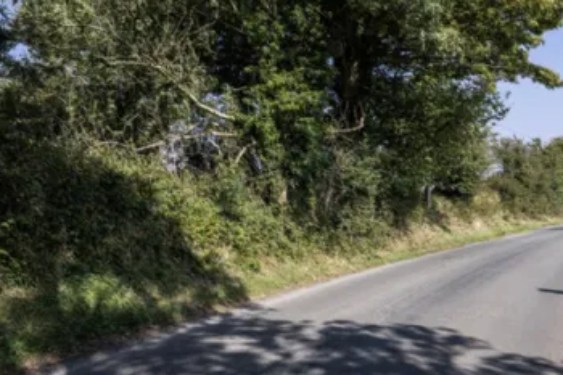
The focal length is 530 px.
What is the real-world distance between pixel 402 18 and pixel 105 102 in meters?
7.51

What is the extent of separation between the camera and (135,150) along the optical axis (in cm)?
1155

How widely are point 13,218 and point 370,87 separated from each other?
12.4 metres

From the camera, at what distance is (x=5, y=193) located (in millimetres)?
7305

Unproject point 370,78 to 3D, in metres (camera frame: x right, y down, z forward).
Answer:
(2.82, -3.48, 17.14)

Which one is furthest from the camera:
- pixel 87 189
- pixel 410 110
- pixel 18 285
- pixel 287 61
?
pixel 410 110

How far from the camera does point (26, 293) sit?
6685 mm

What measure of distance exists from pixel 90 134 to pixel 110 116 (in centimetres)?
126

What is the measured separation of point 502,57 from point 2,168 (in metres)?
14.0

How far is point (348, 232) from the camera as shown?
52.7ft

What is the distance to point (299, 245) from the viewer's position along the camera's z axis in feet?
44.3

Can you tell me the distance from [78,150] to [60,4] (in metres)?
3.47

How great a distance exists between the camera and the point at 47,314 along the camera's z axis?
646 centimetres

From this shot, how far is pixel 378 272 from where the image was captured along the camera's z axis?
13.6 metres

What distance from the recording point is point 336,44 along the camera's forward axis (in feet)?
49.7

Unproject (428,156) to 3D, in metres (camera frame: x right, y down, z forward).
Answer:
(4.91, -1.02, 18.05)

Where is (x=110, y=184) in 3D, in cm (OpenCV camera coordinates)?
(-299, -6, 924)

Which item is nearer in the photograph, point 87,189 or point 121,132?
point 87,189

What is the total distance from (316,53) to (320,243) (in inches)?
201

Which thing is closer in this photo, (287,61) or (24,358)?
(24,358)

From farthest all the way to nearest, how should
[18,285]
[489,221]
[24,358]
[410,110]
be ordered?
[489,221] > [410,110] > [18,285] > [24,358]

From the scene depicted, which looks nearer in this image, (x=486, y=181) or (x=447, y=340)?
(x=447, y=340)

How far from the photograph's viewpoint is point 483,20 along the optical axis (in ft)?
50.8
